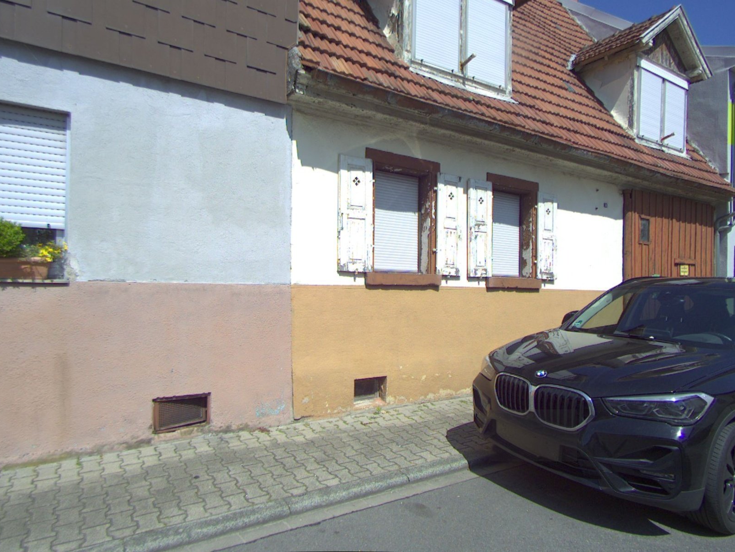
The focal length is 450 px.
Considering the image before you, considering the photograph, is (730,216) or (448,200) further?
(730,216)

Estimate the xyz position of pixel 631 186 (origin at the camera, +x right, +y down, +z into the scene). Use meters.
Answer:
(4.68, -1.53, 8.31)

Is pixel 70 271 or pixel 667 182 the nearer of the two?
pixel 70 271

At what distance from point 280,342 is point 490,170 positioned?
12.3 feet

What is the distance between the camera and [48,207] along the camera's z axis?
353 cm

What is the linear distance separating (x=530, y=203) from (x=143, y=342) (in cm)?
538

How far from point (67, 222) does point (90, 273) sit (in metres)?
0.43

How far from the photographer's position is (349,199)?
16.3ft

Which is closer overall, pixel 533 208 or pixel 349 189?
pixel 349 189

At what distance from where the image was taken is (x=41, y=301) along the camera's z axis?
3412 millimetres

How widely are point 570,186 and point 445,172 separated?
105 inches

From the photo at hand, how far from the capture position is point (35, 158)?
137 inches

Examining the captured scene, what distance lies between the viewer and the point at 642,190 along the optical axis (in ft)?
27.5

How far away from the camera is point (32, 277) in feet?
11.1

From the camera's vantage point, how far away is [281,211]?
4.55 metres

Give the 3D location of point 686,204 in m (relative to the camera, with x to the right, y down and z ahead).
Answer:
(6.28, -1.36, 9.28)

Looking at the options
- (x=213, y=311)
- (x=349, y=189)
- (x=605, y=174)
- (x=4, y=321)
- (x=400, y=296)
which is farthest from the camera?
(x=605, y=174)

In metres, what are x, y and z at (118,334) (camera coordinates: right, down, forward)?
(-2.09, 0.47, 3.69)

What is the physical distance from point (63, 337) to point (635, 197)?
28.4 ft

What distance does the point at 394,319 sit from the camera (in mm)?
5279

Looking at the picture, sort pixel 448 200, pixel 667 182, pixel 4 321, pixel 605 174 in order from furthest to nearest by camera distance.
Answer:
1. pixel 667 182
2. pixel 605 174
3. pixel 448 200
4. pixel 4 321

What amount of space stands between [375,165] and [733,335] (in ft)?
12.4

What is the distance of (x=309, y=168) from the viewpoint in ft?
15.5
